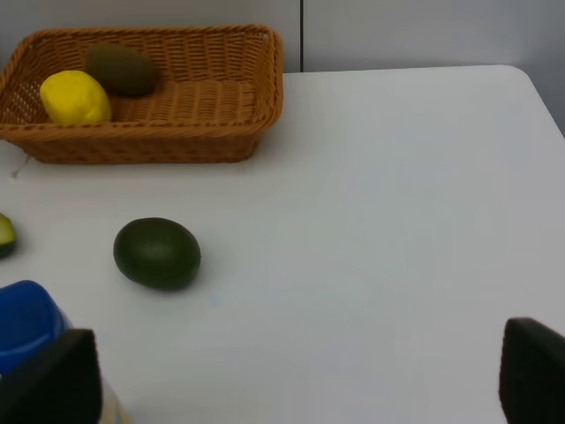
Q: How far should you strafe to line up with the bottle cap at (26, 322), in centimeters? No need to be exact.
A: Probably 12 cm left.
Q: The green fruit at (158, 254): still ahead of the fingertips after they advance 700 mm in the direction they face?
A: no
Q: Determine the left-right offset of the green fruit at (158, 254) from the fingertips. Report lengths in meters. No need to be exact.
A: I'd say 0.09 m left.
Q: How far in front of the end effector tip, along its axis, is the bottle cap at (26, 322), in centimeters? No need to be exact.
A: Around 11 cm to go.
